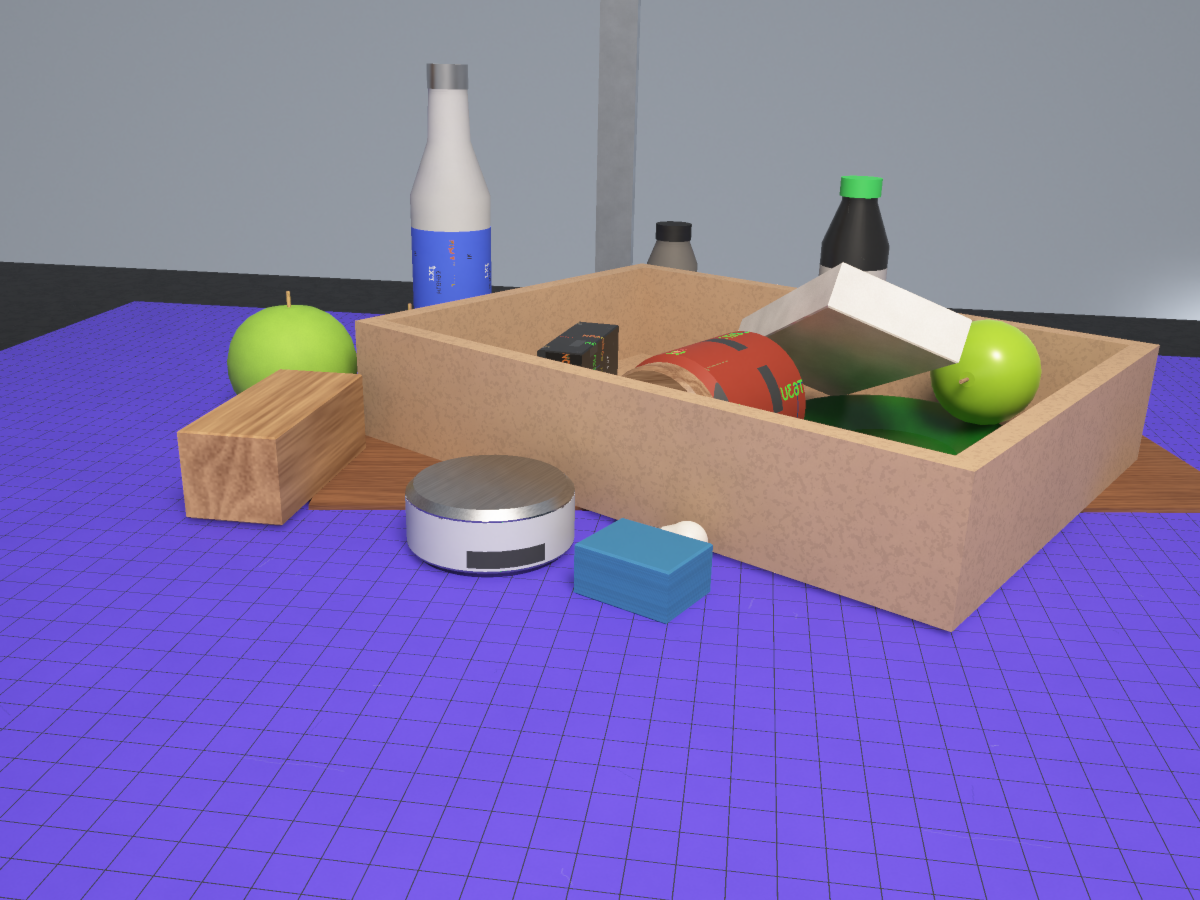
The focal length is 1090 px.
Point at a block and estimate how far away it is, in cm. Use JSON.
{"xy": [643, 569], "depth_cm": 48.3}
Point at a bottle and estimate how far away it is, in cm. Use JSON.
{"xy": [449, 199], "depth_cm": 79.5}
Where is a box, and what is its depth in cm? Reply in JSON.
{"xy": [859, 331], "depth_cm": 61.3}
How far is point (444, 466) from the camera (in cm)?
56.8
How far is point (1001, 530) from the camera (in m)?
0.502
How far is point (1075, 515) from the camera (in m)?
0.605
